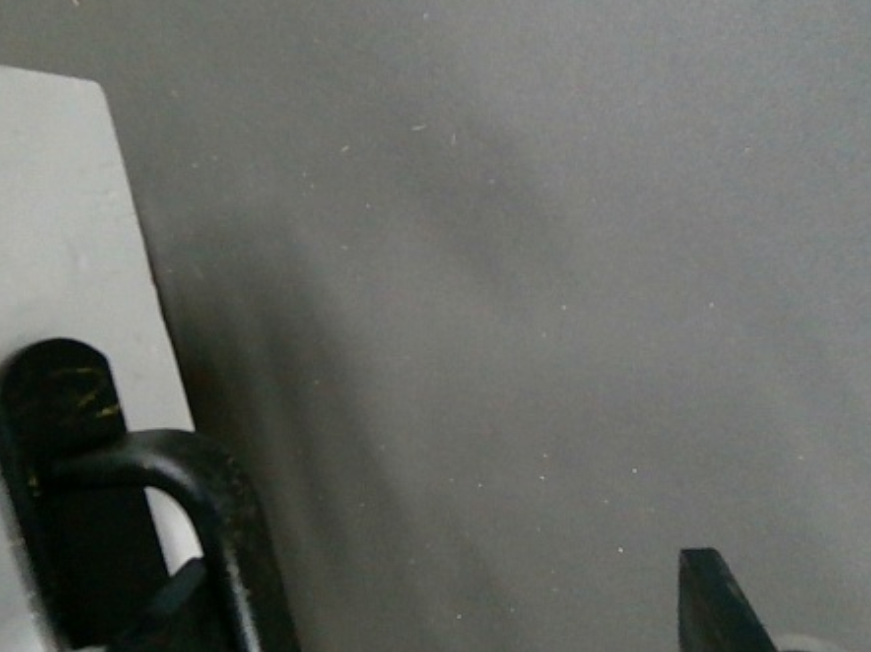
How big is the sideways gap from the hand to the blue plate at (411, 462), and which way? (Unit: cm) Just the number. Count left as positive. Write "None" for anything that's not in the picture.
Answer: None
